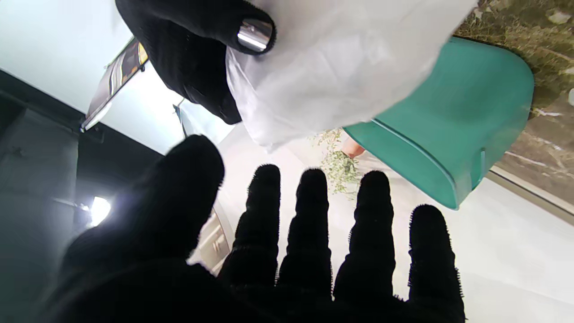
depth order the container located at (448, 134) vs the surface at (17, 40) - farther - the surface at (17, 40)
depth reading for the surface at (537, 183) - 0.41 m
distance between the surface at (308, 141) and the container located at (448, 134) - 0.62 m
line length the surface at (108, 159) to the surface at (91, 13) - 1.52 m
